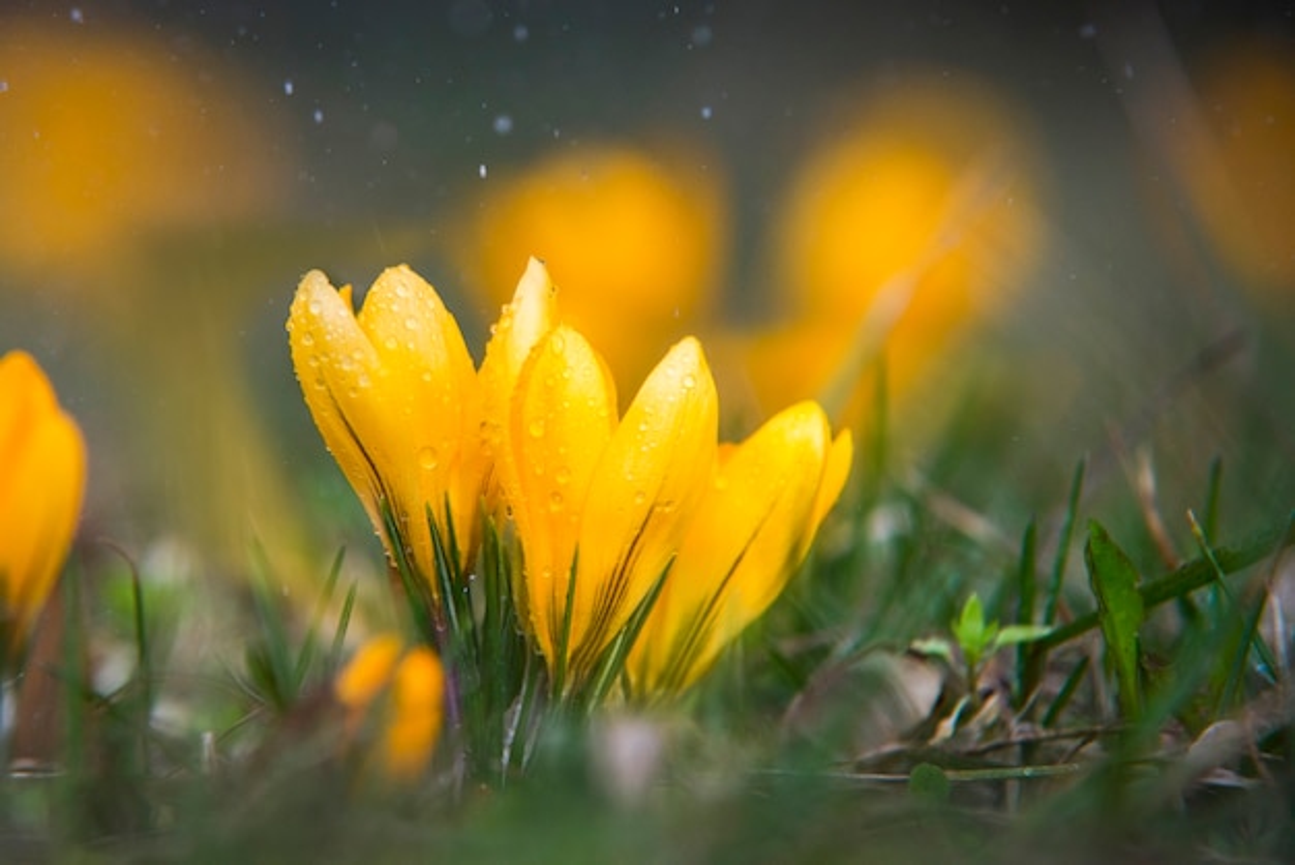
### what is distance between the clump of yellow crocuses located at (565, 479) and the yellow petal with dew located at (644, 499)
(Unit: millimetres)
9 millimetres

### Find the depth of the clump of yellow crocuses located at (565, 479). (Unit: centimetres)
27.1 centimetres

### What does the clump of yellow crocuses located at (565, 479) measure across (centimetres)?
6.0 centimetres

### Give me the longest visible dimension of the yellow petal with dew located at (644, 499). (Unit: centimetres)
3.7 centimetres

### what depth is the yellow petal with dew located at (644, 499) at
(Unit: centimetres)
27.1 centimetres

